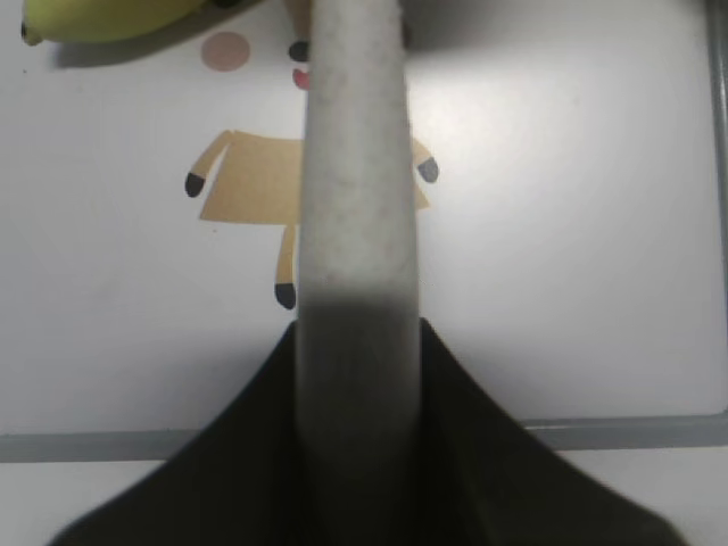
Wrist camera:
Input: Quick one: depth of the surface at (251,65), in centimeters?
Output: 15.2 cm.
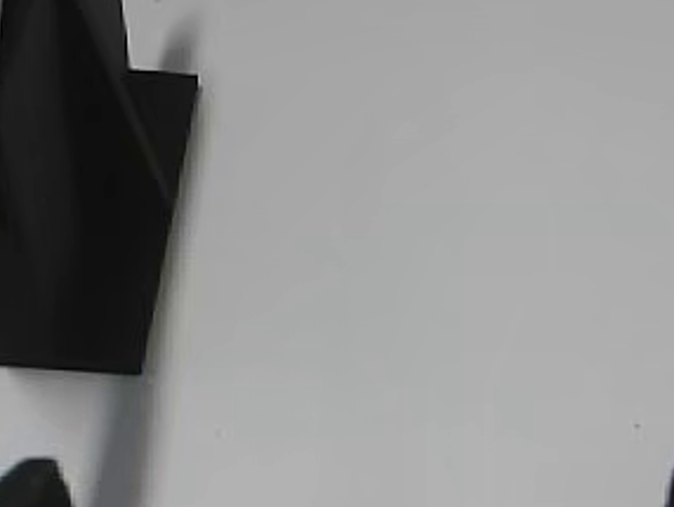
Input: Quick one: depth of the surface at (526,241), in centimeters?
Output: 45.7 cm.
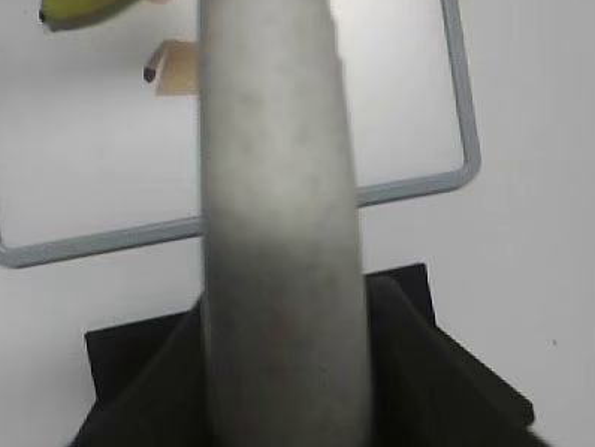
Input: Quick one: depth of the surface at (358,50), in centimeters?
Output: 32.7 cm.
